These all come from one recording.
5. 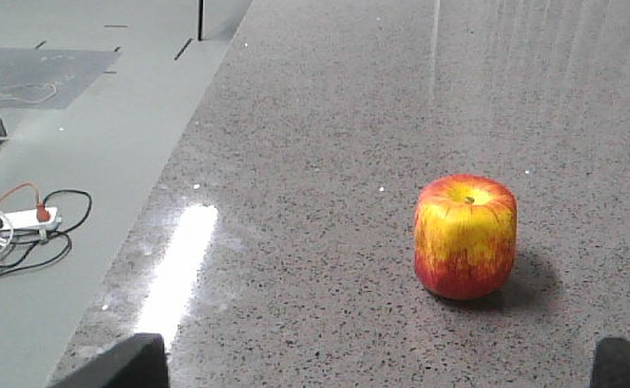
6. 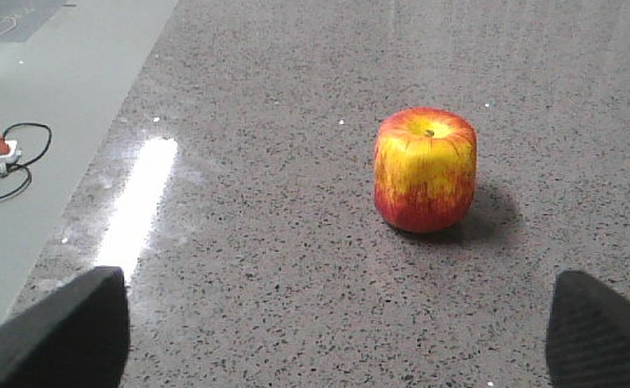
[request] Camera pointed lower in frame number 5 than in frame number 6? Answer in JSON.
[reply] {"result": "no"}
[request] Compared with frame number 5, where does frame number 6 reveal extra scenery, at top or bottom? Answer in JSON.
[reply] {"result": "bottom"}
